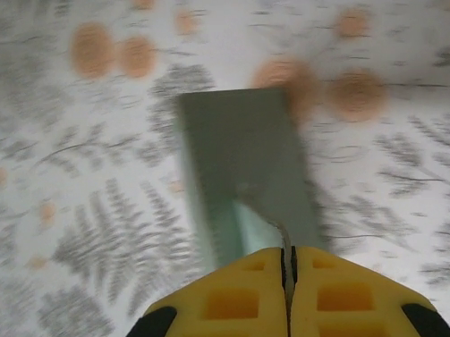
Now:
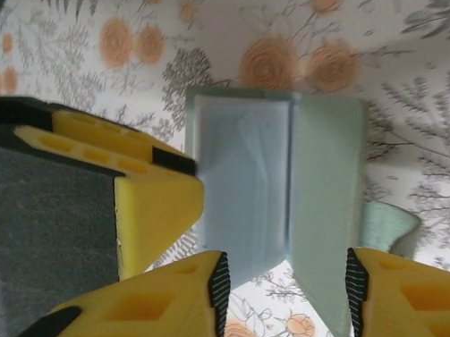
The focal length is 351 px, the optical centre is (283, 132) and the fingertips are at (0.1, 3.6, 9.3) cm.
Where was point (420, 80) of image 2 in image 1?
out of view
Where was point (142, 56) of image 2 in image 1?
[126, 69]
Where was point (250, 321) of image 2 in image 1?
out of view
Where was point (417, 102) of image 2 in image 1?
[447, 138]
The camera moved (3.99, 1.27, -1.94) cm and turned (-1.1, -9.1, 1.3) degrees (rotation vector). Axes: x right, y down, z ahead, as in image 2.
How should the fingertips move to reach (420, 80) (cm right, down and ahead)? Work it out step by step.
Same point in image 1: out of view, so can't triangulate
Depth by eye ≈ 17.4 cm
Right of the camera = (x − centre x) × depth / focal length = (420 − 283) × 17.4 / 351 = 6.8 cm
Down from the camera = (y − centre y) × depth / focal length = (80 − 132) × 17.4 / 351 = -2.6 cm
Offset = (right, down, depth) − fingertips = (6.8, -2.6, 17.4) − (0.1, 3.6, 9.3) = (6.7, -6.2, 8.1) cm
Between the fingers? no
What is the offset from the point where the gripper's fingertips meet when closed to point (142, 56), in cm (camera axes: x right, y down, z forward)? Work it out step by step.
Same point in image 1: (126, 69)
Lens distortion: small
Without the rotation = (126, 69) rotated by (1.1, 9.1, -1.3) degrees = (187, 68)
Disparity in x = 187 − 142 = 45 px
Pixels from centre = 187 − 283 = -96 px
Depth = (focal length × move right − pixels from centre × move ahead) / disparity = (351 × 3.99 − (-96) × (-1.94)) / 45 = (1400.49 − 186.24) / 45 = 1214.25 / 45 = 27.0 cm
Right of the camera = (x − centre x) × depth / focal length = (142 − 283) × 27.0 / 351 = -10.8 cm
Down from the camera = (y − centre y) × depth / focal length = (56 − 132) × 27.0 / 351 = -5.8 cm
Offset = (right, down, depth) − fingertips = (-10.8, -5.8, 27.0) − (0.1, 3.6, 9.3) = (-10.9, -9.4, 17.7) cm
Between the fingers? no
